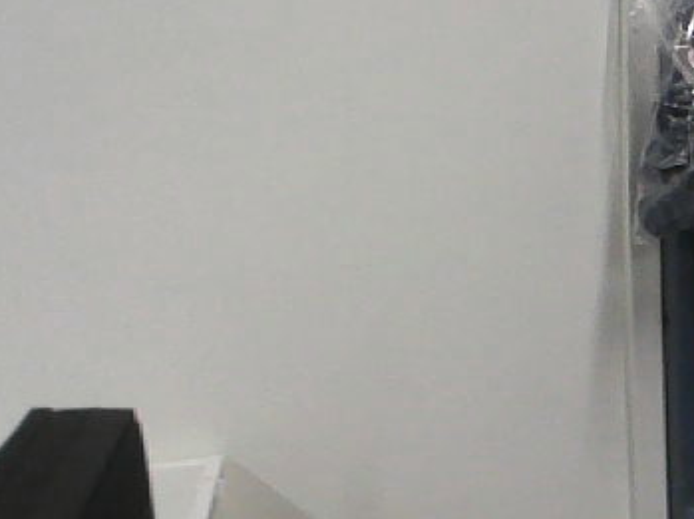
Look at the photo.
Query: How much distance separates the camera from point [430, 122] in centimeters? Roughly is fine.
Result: 70
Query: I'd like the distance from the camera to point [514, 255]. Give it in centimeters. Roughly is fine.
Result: 73
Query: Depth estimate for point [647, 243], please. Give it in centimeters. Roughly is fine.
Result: 69
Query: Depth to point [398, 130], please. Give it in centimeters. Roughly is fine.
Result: 70
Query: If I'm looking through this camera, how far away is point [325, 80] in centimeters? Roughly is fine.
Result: 69
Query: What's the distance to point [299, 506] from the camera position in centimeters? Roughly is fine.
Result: 77
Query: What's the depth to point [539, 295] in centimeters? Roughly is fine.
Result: 73
